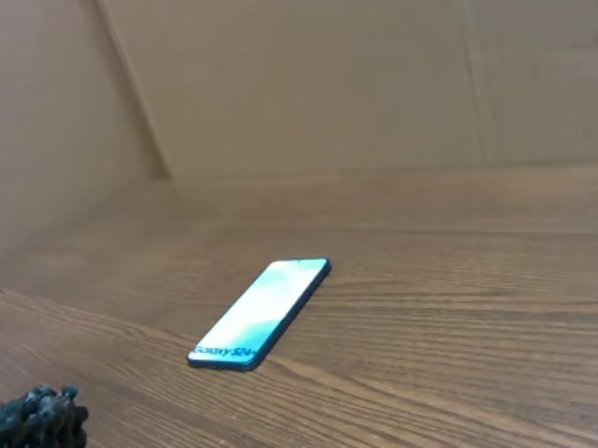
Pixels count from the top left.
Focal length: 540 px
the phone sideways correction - 9.7 cm to the left
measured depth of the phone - 46.1 cm
